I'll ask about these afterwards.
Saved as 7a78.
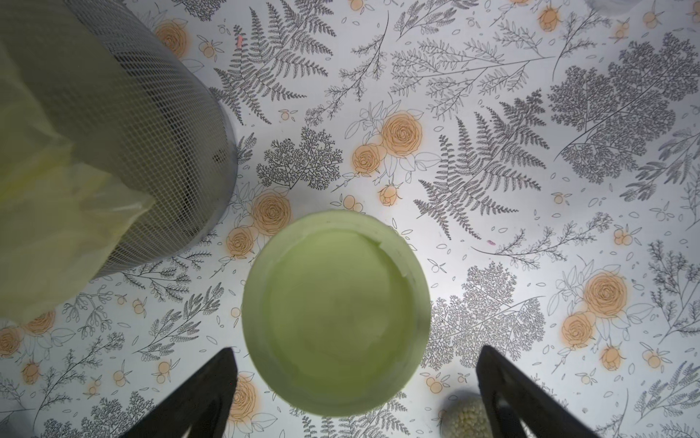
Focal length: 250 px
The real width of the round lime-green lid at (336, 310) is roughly 7.9 centimetres.
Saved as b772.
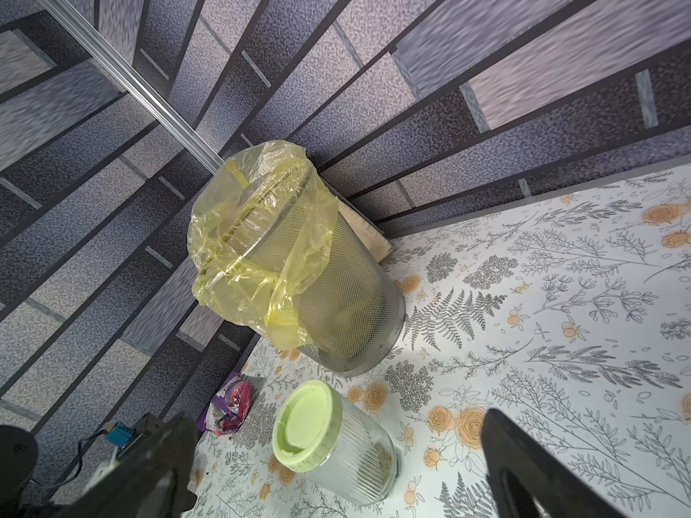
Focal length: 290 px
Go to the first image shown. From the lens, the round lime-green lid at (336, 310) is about 10.7 centimetres away.
